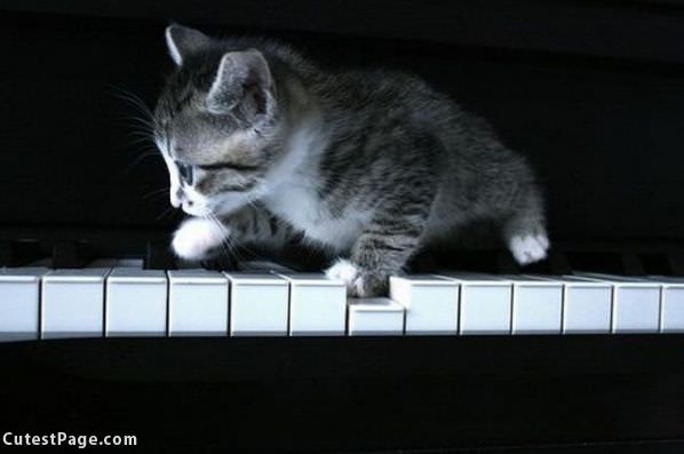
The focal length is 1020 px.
Jaw opening for the white piano key at (x=631, y=303)? Answer: I'd say 0.023 metres.
need width of the gray tabby kitten at (x=328, y=159) Answer: 0.092 metres, roughly.
Not the length, the width: how wide is the black piano key at (x=71, y=254)? Answer: Maybe 0.010 metres.
Give the 3D distance separating the gray tabby kitten at (x=328, y=159) and the black piano key at (x=71, y=254). Answer: Around 0.124 metres.
